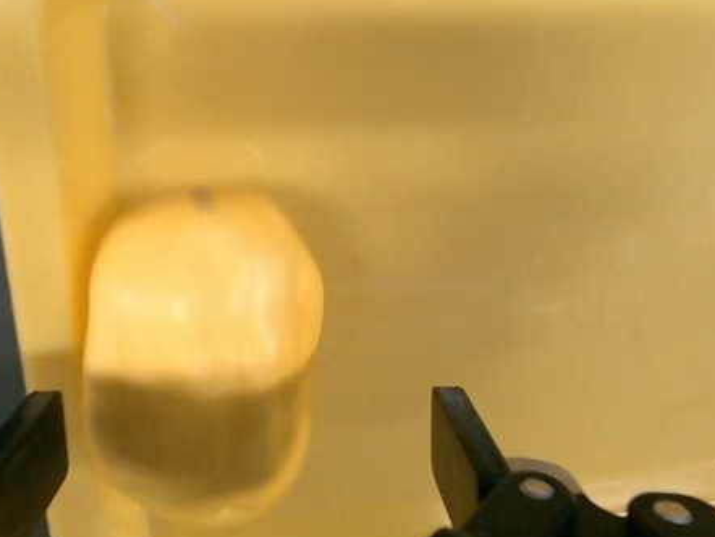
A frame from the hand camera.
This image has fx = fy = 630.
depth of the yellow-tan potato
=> 15.3cm
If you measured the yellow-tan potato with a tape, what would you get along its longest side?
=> 8.8cm
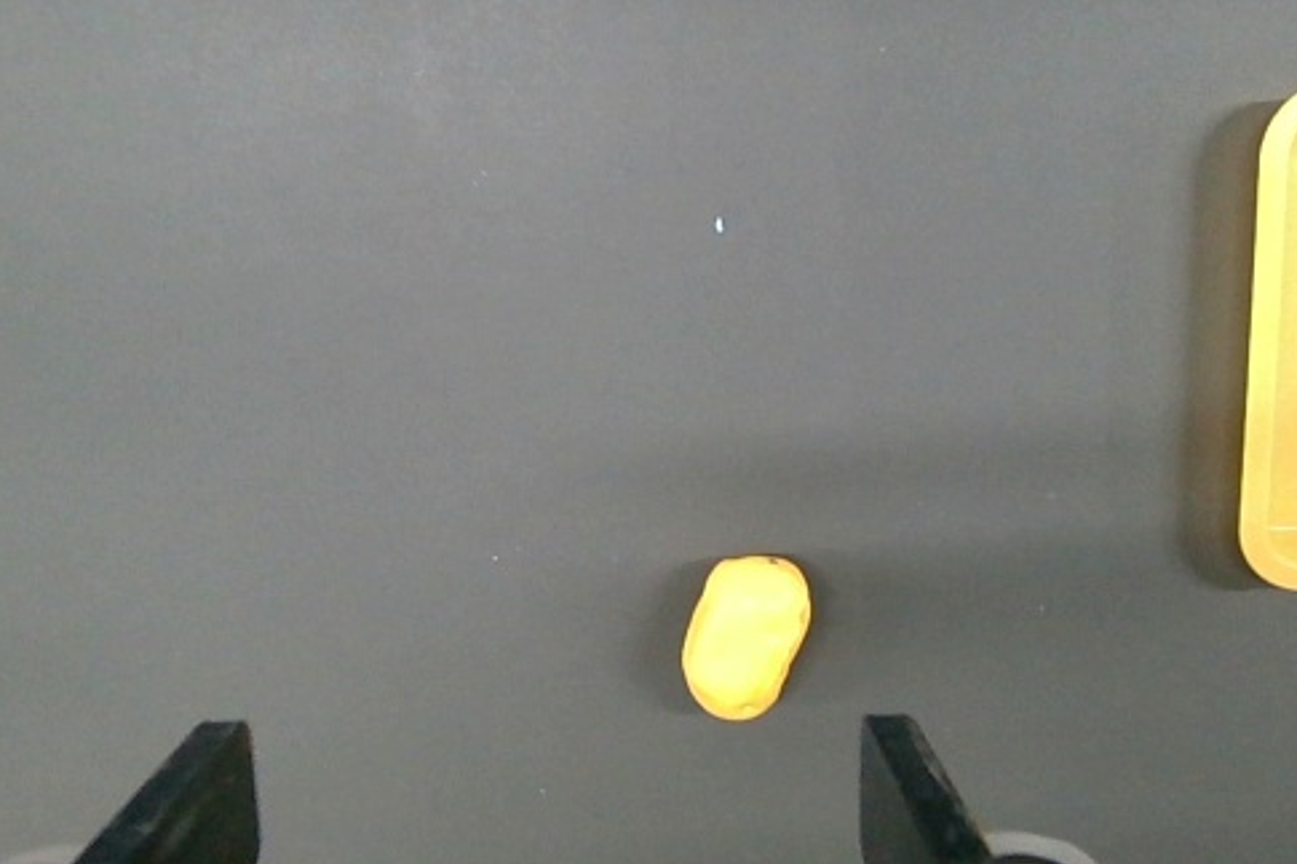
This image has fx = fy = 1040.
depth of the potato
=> 54.0cm
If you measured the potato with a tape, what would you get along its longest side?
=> 9.1cm
